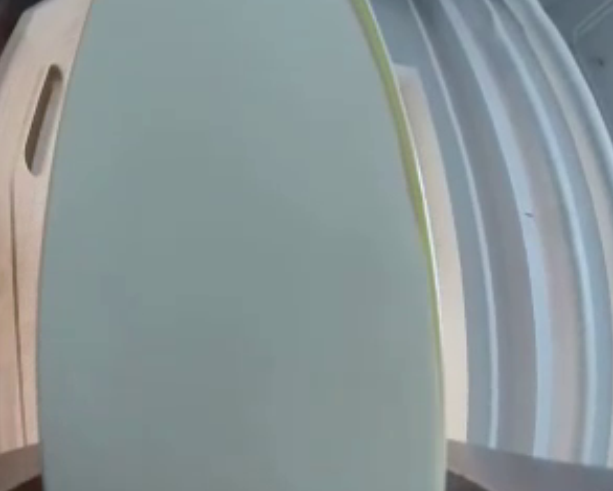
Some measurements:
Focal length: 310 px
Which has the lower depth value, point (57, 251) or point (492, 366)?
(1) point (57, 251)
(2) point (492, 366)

(1)

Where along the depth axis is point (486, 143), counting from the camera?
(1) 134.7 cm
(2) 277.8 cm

(1)

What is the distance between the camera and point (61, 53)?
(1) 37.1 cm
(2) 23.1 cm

(2)

